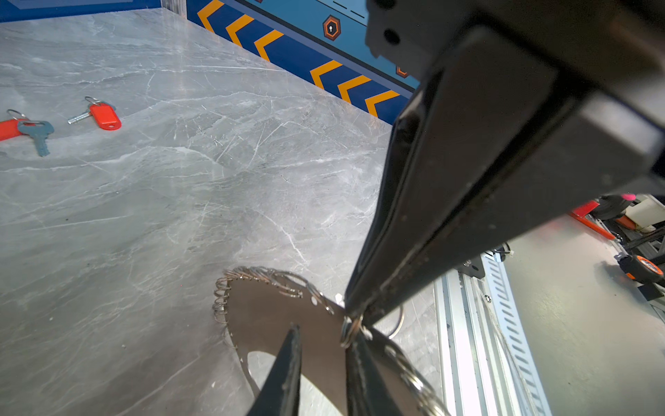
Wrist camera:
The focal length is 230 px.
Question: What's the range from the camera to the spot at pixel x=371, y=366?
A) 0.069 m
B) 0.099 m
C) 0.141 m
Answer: A)

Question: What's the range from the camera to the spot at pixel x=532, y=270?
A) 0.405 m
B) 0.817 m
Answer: A)

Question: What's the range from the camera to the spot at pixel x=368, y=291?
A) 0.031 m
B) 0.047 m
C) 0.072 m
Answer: C)

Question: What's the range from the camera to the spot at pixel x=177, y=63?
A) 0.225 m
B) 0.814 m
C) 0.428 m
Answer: C)

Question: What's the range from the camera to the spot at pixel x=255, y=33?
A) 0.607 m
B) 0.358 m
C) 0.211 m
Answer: A)

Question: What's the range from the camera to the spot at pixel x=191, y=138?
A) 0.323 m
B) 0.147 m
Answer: A)

